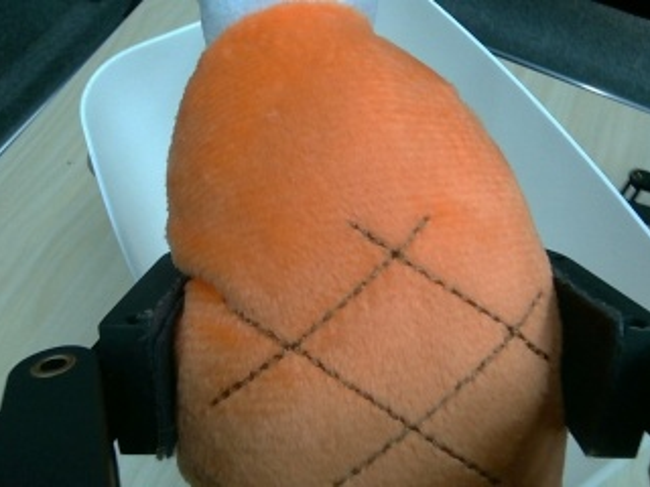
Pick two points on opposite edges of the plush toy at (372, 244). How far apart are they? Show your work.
True span ≈ 5.8 cm
Edge pixels: (171, 244), (541, 244)
Apparent span = 541 - 171 = 370 px
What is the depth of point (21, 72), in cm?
122.1
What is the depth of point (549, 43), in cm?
133.5
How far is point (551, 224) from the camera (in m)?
0.213
